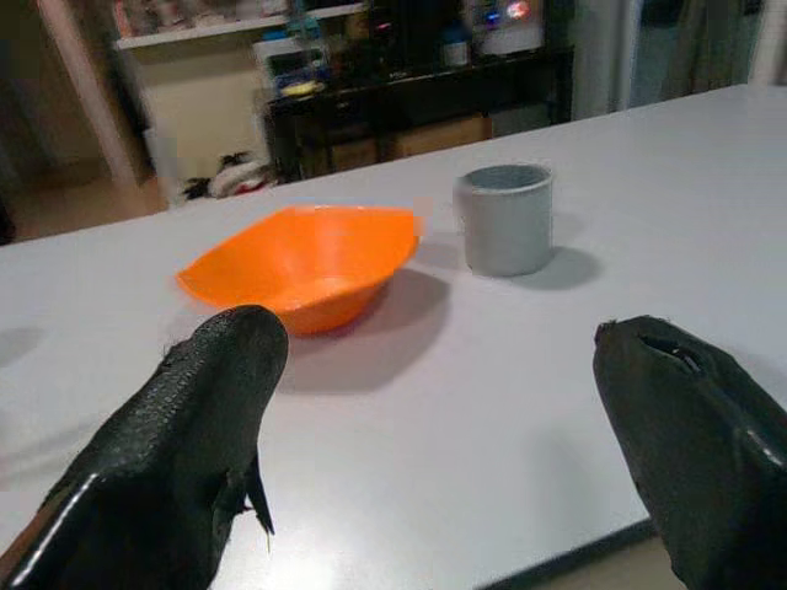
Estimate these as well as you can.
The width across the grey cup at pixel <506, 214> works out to 76 millimeters.
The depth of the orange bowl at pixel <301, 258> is 463 millimeters.
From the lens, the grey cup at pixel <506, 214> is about 399 millimeters away.
